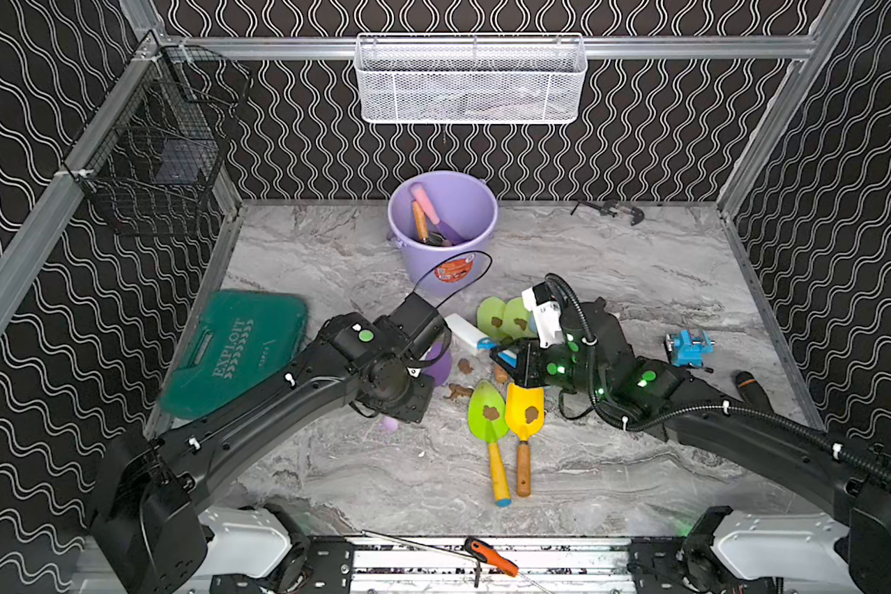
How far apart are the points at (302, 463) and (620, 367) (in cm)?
54.7
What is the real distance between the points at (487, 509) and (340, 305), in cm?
47.6
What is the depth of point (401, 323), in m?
0.620
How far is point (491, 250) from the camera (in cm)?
115.4
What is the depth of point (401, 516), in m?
0.810
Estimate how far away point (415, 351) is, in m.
0.632
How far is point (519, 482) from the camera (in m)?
0.814
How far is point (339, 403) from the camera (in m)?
0.529
